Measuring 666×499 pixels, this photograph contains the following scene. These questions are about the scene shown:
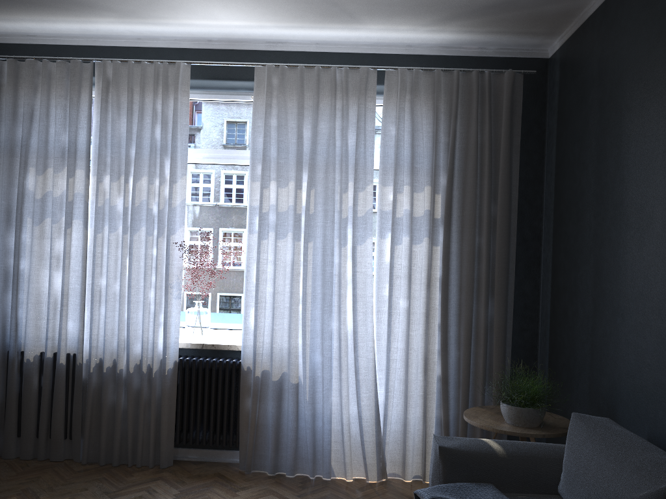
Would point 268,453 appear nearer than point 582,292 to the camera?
No

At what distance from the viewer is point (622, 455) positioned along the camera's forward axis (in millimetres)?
2171

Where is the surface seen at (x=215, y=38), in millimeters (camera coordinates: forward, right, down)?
(4074, -829, -1561)

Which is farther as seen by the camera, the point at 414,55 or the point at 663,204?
the point at 414,55

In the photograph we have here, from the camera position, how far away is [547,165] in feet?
13.2

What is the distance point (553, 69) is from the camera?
3969mm

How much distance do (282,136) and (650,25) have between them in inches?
86.6

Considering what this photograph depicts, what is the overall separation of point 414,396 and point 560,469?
4.26 feet

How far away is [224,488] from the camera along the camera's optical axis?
3605 mm

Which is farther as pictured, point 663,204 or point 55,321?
point 55,321

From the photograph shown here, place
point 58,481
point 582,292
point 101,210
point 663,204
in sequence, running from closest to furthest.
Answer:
point 663,204 → point 582,292 → point 58,481 → point 101,210

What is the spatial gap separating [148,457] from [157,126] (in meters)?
2.27

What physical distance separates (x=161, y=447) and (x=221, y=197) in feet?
5.99

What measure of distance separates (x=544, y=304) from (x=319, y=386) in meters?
1.64

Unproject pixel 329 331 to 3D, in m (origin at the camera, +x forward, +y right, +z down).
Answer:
(3.85, -0.02, 0.48)

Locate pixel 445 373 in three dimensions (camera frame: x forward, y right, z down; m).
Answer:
(3.85, 0.75, 0.76)

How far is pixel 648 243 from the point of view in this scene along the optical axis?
2.62 meters

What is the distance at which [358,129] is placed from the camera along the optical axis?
388 centimetres

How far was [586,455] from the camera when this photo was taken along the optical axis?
2335 millimetres

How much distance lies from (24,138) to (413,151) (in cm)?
268

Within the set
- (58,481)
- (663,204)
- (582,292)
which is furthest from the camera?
(58,481)

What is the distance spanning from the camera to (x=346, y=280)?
386 centimetres

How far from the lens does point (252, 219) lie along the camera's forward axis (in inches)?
155
